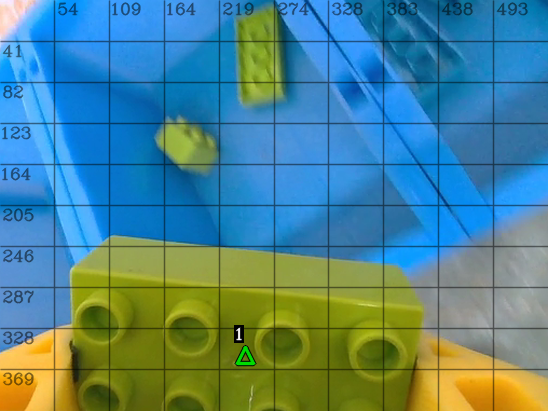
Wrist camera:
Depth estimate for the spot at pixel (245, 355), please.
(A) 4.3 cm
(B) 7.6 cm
B
